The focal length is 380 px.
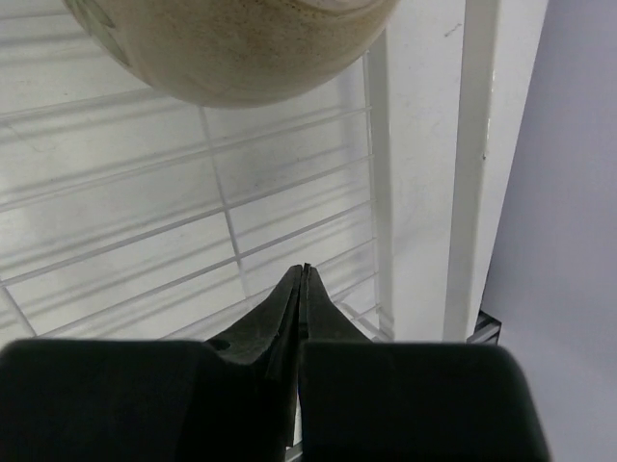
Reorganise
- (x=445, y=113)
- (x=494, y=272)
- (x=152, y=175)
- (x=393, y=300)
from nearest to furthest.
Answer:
(x=152, y=175) < (x=445, y=113) < (x=393, y=300) < (x=494, y=272)

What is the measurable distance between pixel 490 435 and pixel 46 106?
0.188m

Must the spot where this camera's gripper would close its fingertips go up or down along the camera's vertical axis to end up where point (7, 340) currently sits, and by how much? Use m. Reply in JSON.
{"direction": "down", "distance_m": 0.034}

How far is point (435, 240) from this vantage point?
0.351m

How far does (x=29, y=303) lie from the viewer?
0.576 ft

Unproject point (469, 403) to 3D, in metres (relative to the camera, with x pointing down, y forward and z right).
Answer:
(0.014, 0.030, 0.012)

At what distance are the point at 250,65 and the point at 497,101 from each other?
298 mm

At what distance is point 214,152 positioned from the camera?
0.660 ft

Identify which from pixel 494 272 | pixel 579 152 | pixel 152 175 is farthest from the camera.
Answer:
pixel 494 272

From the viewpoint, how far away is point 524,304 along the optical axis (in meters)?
0.467

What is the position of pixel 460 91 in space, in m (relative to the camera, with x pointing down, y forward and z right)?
(-0.102, 0.279, 0.107)

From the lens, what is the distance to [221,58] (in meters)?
0.099

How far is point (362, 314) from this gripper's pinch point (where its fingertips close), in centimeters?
19.0

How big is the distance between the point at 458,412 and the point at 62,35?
0.614ft

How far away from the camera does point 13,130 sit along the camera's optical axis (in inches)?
5.92

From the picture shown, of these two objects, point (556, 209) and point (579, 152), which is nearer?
point (579, 152)

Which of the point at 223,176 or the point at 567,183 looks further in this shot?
the point at 567,183

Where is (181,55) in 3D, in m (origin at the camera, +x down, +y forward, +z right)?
(-0.045, 0.098, -0.035)

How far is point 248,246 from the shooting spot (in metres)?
0.235

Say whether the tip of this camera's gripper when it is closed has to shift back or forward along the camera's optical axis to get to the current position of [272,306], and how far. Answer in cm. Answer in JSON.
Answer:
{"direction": "back", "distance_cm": 4.7}

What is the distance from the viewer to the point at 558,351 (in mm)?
446

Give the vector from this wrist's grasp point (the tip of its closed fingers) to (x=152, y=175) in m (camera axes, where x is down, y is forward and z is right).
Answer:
(-0.045, 0.038, -0.076)

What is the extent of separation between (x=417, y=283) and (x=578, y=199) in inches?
7.59

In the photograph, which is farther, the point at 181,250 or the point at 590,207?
the point at 590,207

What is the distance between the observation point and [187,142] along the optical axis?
19.1 centimetres

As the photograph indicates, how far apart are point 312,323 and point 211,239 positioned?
14.4 cm
